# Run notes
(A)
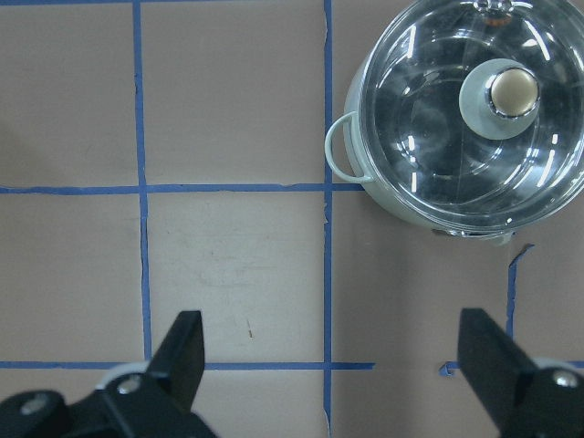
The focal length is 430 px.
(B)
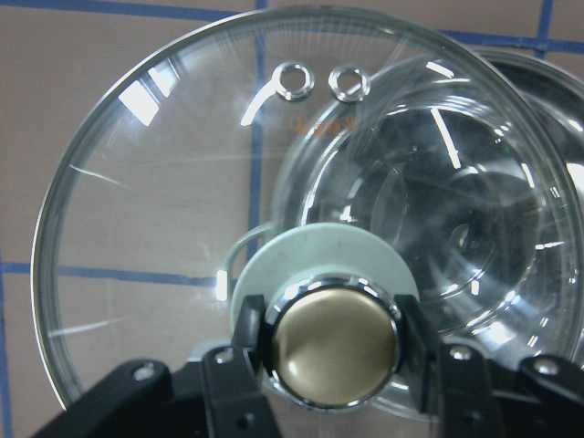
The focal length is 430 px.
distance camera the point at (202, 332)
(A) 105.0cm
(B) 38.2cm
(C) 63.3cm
B
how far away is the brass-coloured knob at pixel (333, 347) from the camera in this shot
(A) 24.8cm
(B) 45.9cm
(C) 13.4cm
C
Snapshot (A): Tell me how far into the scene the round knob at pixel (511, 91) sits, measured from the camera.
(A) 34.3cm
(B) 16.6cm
A
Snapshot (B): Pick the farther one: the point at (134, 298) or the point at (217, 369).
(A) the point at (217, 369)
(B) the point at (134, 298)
B
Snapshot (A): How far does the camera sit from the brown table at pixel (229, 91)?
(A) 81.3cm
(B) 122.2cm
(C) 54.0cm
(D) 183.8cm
C
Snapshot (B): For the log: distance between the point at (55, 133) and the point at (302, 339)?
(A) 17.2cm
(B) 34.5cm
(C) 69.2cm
B
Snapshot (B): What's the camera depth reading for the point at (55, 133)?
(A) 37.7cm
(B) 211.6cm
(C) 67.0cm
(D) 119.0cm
A
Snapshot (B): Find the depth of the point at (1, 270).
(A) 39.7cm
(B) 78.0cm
A
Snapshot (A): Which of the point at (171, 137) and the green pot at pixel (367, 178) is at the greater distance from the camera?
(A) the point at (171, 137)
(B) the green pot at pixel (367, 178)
A
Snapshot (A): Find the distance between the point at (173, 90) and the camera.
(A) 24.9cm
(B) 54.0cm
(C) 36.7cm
B
